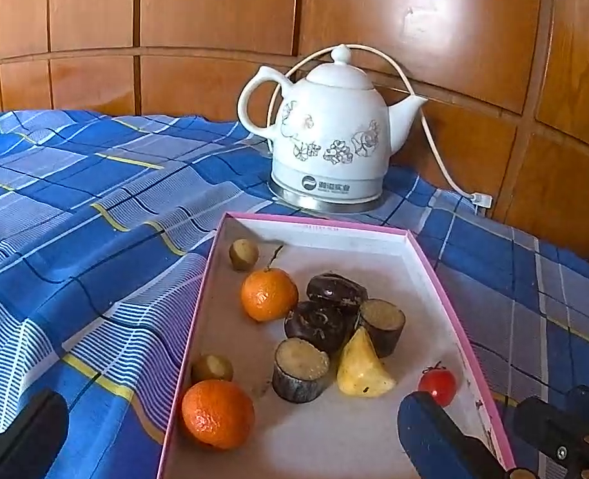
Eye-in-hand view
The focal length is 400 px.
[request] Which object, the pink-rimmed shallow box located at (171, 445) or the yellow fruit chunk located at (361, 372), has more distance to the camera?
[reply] That would be the yellow fruit chunk.
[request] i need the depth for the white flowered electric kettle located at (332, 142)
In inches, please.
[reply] Depth: 17.2 in.
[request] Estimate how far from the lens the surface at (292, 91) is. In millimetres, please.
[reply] 459 mm or so.
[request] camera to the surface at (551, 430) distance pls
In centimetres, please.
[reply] The camera is 11.7 cm from the surface at (551, 430).
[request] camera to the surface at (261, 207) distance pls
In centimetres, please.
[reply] Maybe 45.7 cm.
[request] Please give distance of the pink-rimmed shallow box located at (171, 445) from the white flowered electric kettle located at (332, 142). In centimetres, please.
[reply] Around 35.5 cm.
